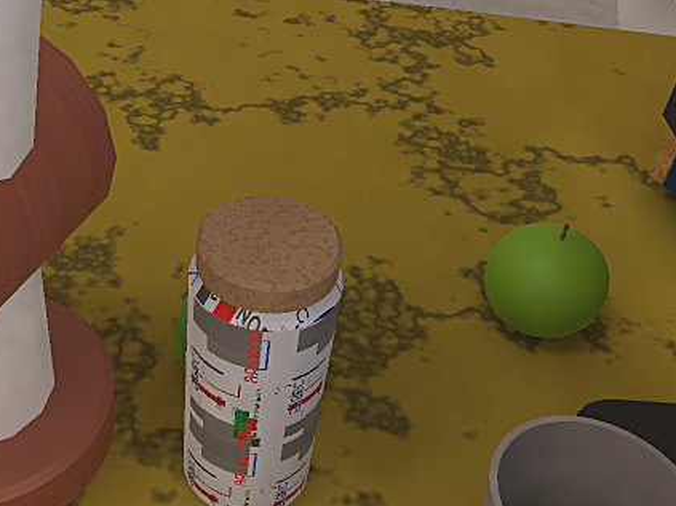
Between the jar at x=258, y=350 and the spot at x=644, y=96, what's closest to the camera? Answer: The jar at x=258, y=350.
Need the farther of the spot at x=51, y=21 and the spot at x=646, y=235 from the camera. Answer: I'd go with the spot at x=51, y=21.
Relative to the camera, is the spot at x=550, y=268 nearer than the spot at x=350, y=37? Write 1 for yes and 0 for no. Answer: 1
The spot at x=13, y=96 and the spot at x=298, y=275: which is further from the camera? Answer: My answer is the spot at x=298, y=275.
